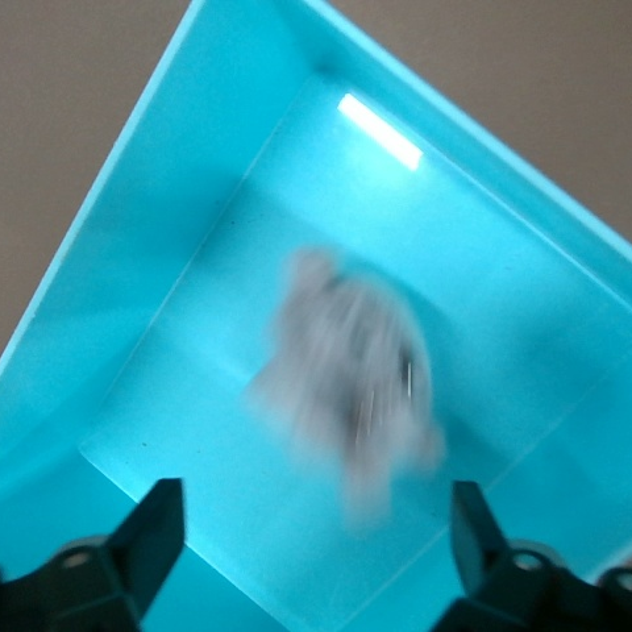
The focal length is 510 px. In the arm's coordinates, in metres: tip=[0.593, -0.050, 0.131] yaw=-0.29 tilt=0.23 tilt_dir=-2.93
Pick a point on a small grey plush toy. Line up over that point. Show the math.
Small grey plush toy: at (342, 382)
Where the gripper would land: (371, 397)
Offset right in the image ≈ -0.016 m
Offset up in the image ≈ 0.008 m
Image right, in the arm's axes = (cos(yaw), sin(yaw)) = (cos(-0.29), sin(-0.29)) = (0.958, -0.286)
Image up, in the arm's axes = (-sin(yaw), cos(yaw)) = (0.286, 0.958)
Move = offset right × image right + offset up × image up = -0.016 × (0.958, -0.286) + 0.008 × (0.286, 0.958) = (-0.013, 0.012) m
Target = tip + move = (0.593, -0.050) + (-0.013, 0.012) = (0.580, -0.038) m
Distance to move = √((-0.013)² + 0.012²) = 0.018 m
Lined up before moving (within 0.02 m)? 0.018 < 0.02, so yes
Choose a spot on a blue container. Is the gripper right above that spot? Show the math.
Blue container: at (601, 400)
Where the gripper would land: (371, 397)
Offset right in the image ≈ 0.117 m
Offset up in the image ≈ -0.001 m
Image right, in the arm's axes = (cos(yaw), sin(yaw)) = (cos(-0.29), sin(-0.29)) = (0.958, -0.286)
Image up, in the arm's axes = (-sin(yaw), cos(yaw)) = (0.286, 0.958)
Move = offset right × image right + offset up × image up = 0.117 × (0.958, -0.286) + (-0.001) × (0.286, 0.958) = (0.112, -0.034) m
Target = tip + move = (0.593, -0.050) + (0.112, -0.034) = (0.705, -0.084) m
Distance to move = √(0.112² + (-0.034)²) = 0.117 m
Lined up (within 0.02 m)? 0.117 ≥ 0.02, so no
